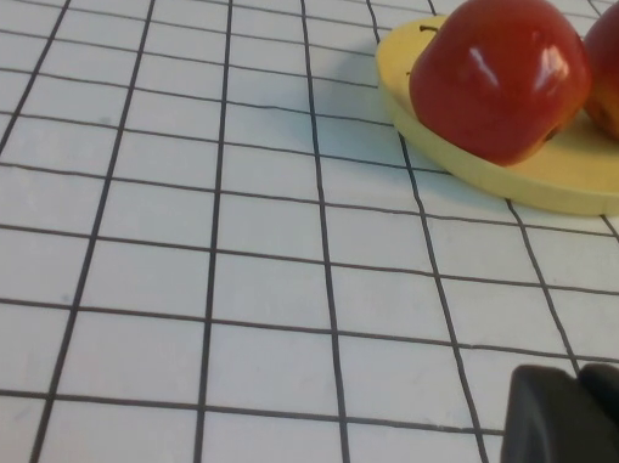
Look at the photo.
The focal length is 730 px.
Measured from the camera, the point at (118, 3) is 18 in away.
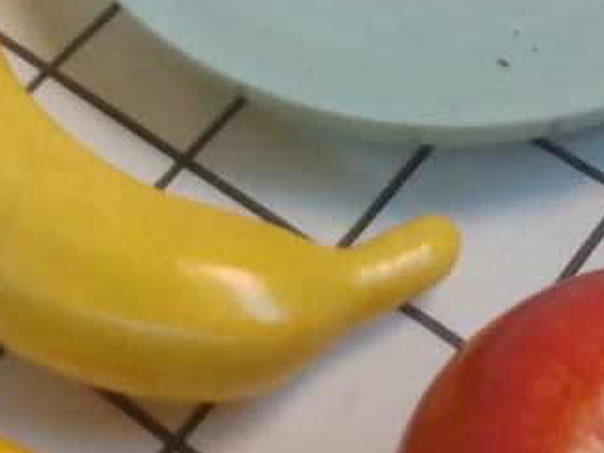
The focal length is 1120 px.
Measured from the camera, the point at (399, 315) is 8 in away.
